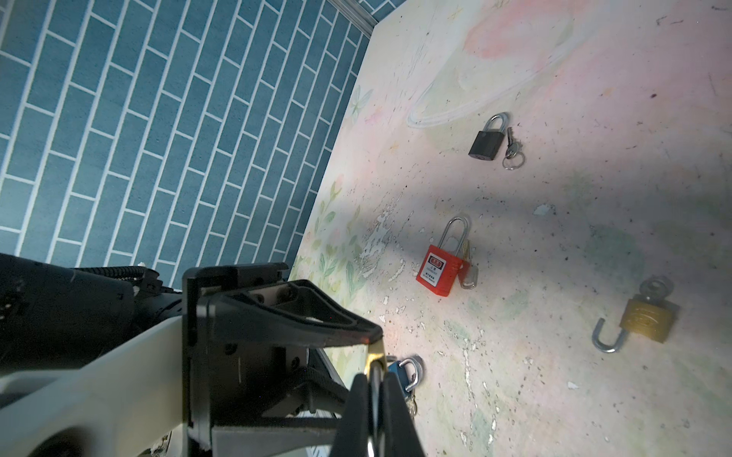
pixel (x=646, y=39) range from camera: 21.2 centimetres.
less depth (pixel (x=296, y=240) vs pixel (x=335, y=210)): Pixel (x=335, y=210).
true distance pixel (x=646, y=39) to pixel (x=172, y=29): 75.8 centimetres.
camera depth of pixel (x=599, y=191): 21.0 centimetres.
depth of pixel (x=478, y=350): 25.5 centimetres.
